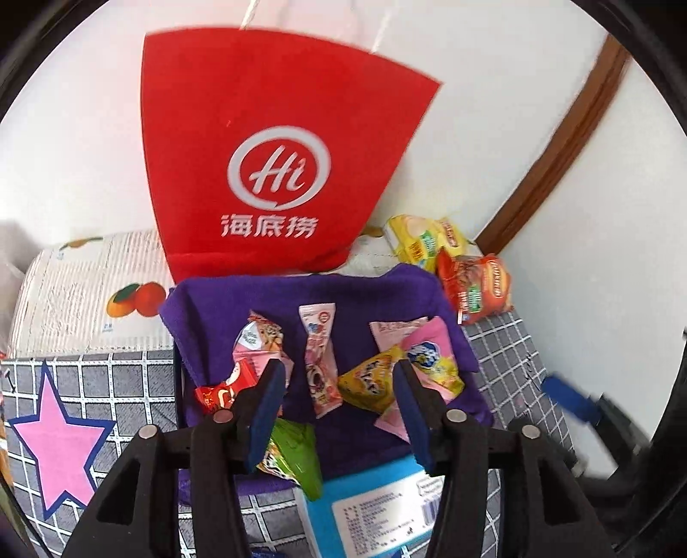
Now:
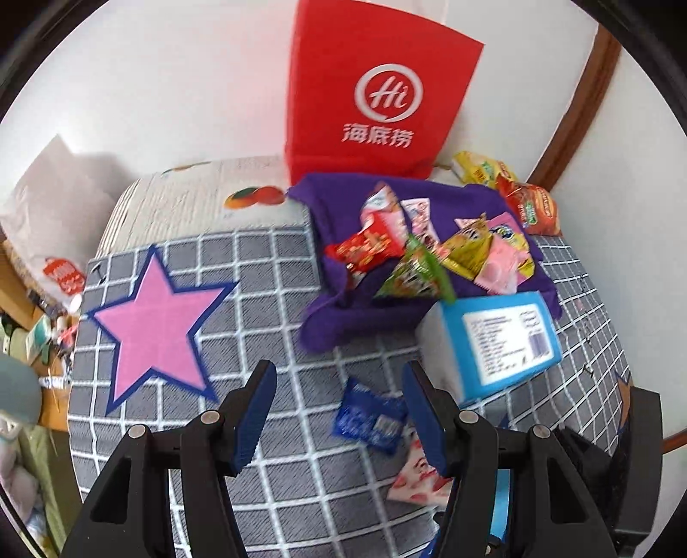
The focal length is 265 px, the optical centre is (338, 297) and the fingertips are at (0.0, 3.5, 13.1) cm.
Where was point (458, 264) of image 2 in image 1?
[358, 401]
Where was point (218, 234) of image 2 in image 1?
[96, 358]
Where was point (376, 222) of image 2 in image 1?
[244, 372]
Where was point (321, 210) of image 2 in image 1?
[190, 341]
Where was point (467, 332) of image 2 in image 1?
[335, 521]
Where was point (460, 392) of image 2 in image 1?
out of view
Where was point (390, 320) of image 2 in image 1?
[260, 486]
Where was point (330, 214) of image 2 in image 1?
[203, 344]
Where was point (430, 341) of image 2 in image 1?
[300, 511]
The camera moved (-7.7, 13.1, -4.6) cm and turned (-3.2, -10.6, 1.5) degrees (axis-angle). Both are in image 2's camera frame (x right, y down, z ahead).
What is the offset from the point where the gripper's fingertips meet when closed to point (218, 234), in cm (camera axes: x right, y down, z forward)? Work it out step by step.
In image 1: (96, 358)
Lens distortion: too large to triangulate
Depth by eye ≈ 27.5 cm
Right of the camera ≈ -13.7 cm
Down from the camera ≈ -7.3 cm
From the fingertips = (right, down, depth) - fingertips = (-13.7, -7.3, 27.5) - (0.0, 3.5, 13.1) = (-13.7, -10.8, 14.4) cm
Between the fingers? no
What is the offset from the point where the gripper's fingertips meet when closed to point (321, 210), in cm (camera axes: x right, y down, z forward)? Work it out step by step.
In image 1: (190, 341)
Lens distortion: too large to triangulate
Depth by eye ≈ 29.0 cm
Right of the camera ≈ -1.9 cm
Down from the camera ≈ -10.0 cm
From the fingertips = (right, down, depth) - fingertips = (-1.9, -10.0, 29.0) - (0.0, 3.5, 13.1) = (-1.9, -13.5, 15.9) cm
Between the fingers? no
